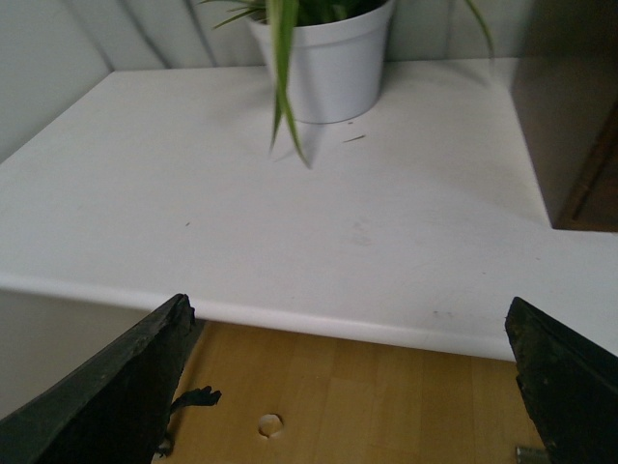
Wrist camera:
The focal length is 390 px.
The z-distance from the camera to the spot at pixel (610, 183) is 29.7 cm.
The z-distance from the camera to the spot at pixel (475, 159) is 43.1 cm.
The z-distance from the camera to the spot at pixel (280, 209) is 42.3 cm.
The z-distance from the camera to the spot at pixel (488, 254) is 34.1 cm.
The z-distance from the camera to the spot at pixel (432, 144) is 46.2 cm.
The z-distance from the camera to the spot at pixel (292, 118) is 41.1 cm.
